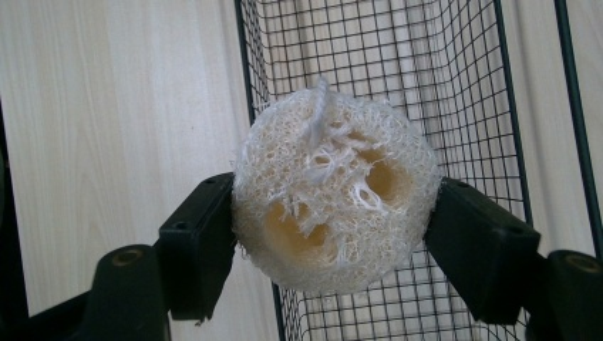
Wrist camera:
[request] Which one's further back, point (19, 203) or point (290, 225)?
(A) point (290, 225)
(B) point (19, 203)
[reply] B
[request] Report the depth value at point (455, 128).
(A) 24.5cm
(B) 36.9cm
[reply] A
[request] Looking at this photo, what's the depth of point (40, 249)?
(A) 47.3cm
(B) 27.3cm
[reply] B
[request] Can you measure point (455, 128) to point (558, 164)?
(A) 8.4cm
(B) 1.8cm
(C) 5.0cm
(D) 3.0cm
[reply] A
[request] What's the z-distance of point (167, 189) from the camera?
(A) 26.5cm
(B) 17.5cm
[reply] A
[request] How far does the camera sit from point (262, 27)?
(A) 98.1cm
(B) 63.1cm
(C) 40.5cm
(D) 26.1cm
[reply] D
